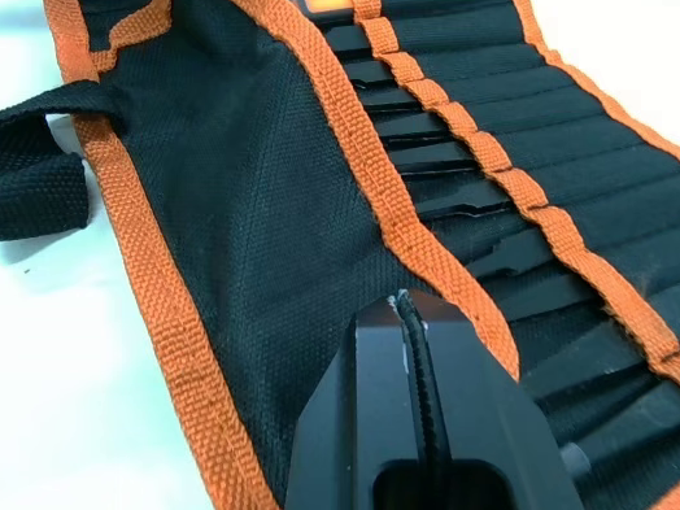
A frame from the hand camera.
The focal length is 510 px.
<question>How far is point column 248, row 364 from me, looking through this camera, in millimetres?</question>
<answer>98</answer>
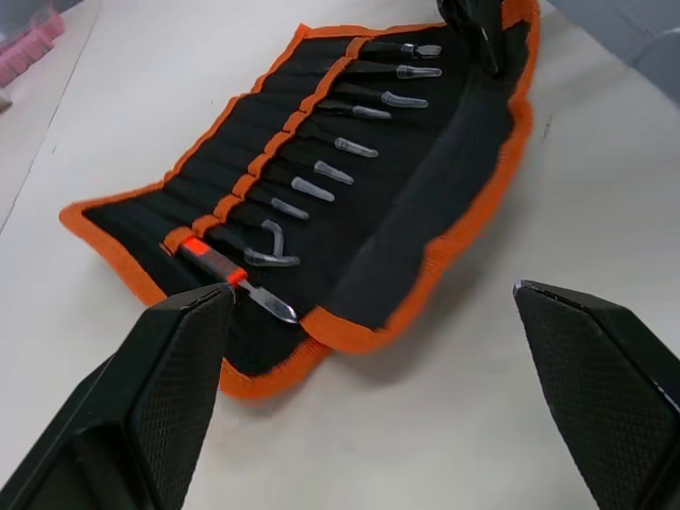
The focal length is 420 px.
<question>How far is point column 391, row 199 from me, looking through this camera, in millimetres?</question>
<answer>180</answer>
